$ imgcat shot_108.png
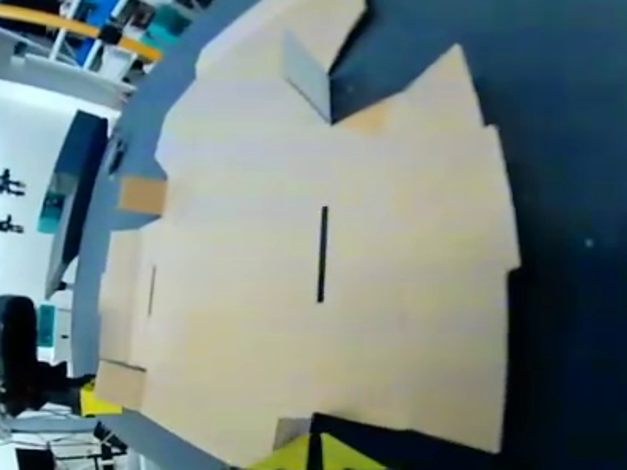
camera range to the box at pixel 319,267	0.15 metres.
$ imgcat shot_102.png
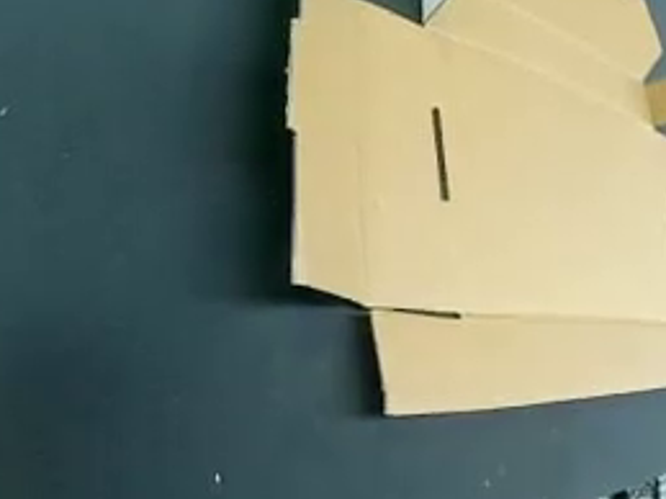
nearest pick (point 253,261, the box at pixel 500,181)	Point 253,261.
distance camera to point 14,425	0.13 metres.
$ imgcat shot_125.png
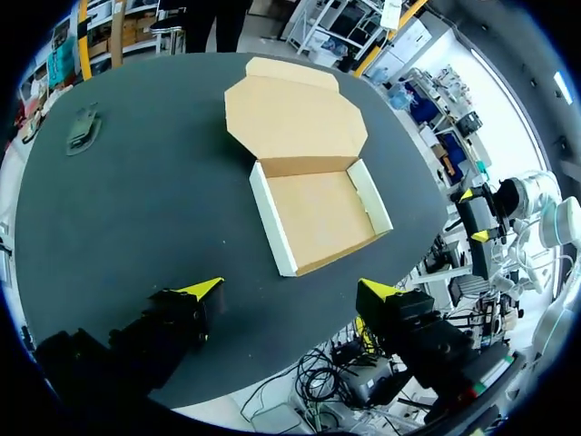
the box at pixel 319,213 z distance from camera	0.28 metres.
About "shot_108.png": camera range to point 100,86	2.79 metres.
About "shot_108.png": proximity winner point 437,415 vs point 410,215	Point 437,415.
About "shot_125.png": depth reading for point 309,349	0.21 metres.
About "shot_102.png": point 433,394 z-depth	0.18 metres.
